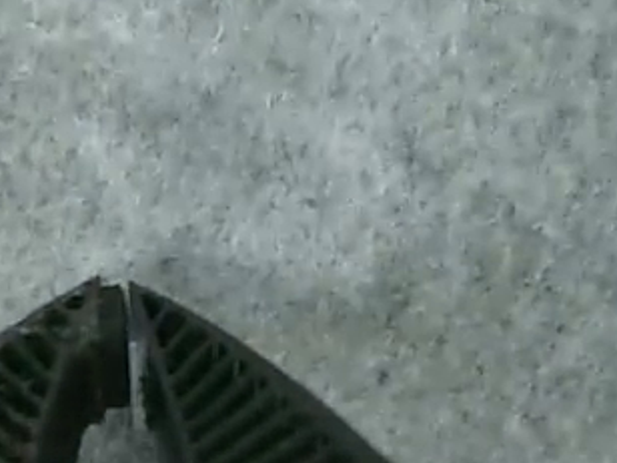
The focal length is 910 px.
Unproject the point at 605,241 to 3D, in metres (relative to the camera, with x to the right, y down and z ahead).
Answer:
(0.046, 0.001, 0.151)

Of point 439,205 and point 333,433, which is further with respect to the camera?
point 439,205

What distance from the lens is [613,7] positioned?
150 millimetres

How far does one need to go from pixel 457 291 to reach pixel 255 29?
51mm

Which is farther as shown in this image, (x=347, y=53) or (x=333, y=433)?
(x=347, y=53)

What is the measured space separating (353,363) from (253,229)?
26mm

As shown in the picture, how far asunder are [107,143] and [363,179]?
40 millimetres

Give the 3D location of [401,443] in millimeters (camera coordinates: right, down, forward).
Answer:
(14, 32, 144)

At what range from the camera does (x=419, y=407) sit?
0.475 ft

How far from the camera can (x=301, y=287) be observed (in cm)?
14.0

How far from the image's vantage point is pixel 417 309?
14.4 cm

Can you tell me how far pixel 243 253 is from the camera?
0.137 metres

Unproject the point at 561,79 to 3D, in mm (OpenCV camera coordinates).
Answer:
(39, -24, 149)

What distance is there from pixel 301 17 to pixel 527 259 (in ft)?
0.170

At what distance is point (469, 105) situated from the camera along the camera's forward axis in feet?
0.476

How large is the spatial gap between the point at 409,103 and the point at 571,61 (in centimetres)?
2.7

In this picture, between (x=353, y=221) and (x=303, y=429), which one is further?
(x=353, y=221)

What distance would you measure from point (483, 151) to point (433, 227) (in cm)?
1.4

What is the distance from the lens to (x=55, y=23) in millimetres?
129

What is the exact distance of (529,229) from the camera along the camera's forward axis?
148 mm

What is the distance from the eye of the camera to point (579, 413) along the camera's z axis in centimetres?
15.1
